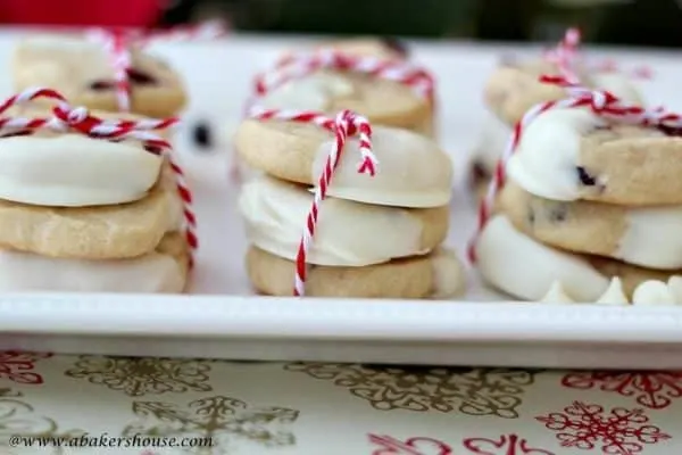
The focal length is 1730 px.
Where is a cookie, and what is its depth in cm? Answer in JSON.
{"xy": [360, 279], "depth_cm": 42.6}
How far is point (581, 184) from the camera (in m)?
0.425
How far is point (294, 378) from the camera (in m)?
0.413
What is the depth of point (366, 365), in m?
0.420
